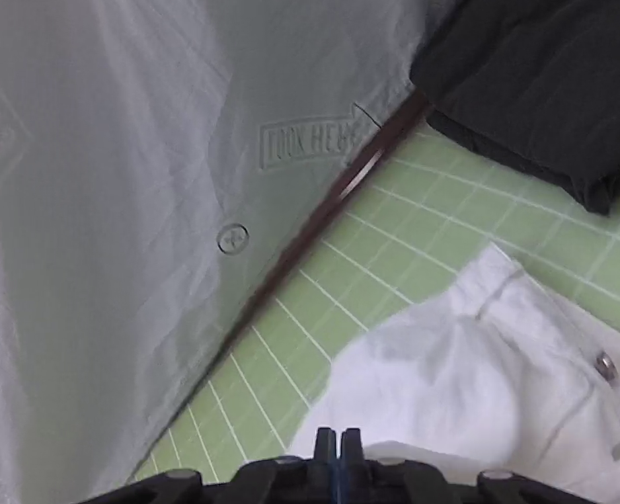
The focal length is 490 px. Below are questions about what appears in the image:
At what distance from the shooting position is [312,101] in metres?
0.440

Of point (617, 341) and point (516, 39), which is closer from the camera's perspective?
point (617, 341)

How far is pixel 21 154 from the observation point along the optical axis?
36.3 centimetres

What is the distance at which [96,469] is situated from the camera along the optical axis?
0.496 meters

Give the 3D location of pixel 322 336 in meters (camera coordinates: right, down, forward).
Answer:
(0.011, 0.073, 0.422)

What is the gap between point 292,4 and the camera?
15.71 inches

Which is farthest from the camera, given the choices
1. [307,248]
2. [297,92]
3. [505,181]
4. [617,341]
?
[307,248]

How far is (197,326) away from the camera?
1.522 feet

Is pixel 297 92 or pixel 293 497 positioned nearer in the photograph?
pixel 293 497

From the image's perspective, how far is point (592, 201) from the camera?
0.276 meters

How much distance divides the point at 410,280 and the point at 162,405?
28.9cm

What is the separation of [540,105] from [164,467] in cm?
49.2

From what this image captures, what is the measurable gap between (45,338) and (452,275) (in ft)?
1.230

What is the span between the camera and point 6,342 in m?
0.412

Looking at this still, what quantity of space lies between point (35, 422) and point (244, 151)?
0.355m

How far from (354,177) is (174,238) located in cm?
19.8

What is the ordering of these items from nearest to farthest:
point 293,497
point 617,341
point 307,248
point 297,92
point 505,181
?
point 293,497 → point 617,341 → point 505,181 → point 297,92 → point 307,248

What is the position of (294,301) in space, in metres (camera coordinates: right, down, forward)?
(-0.015, 0.048, 0.482)

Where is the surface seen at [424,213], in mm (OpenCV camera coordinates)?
(99, -35, 424)

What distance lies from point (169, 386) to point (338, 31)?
15.12 inches

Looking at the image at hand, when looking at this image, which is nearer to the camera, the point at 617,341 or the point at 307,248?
the point at 617,341

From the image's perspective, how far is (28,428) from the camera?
448 mm

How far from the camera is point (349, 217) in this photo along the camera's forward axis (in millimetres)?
502
